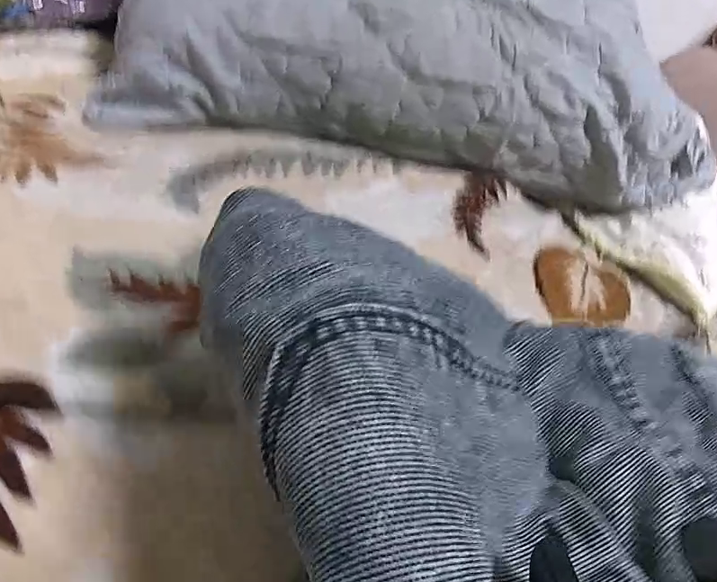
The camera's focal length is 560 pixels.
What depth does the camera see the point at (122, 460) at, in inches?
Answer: I'd estimate 7.4 in.
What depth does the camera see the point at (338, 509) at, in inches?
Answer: I'd estimate 4.0 in.
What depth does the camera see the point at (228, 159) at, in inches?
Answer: I'd estimate 16.0 in.
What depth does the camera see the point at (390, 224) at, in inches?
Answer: I'd estimate 16.4 in.
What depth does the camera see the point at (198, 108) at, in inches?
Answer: I'd estimate 16.7 in.
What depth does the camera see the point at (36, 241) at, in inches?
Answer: I'd estimate 10.5 in.
